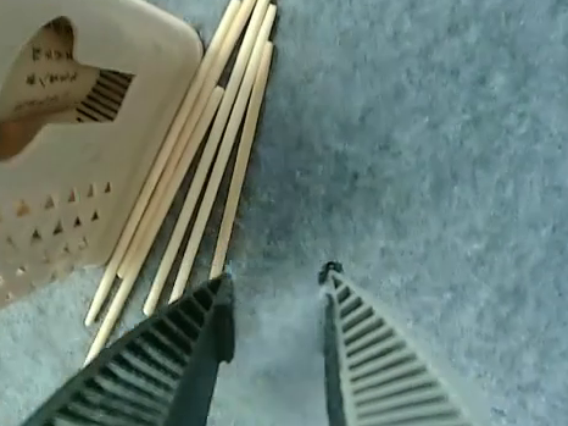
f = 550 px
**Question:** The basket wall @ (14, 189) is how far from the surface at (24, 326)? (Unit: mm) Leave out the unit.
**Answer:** 178

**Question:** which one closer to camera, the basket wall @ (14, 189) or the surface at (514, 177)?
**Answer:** basket wall @ (14, 189)

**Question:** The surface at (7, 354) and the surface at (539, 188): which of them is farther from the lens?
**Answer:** surface at (7, 354)

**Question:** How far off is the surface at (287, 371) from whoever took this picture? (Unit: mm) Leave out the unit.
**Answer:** 292

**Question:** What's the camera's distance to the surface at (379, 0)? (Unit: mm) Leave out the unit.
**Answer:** 253

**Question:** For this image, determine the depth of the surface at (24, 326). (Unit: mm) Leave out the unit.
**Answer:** 327

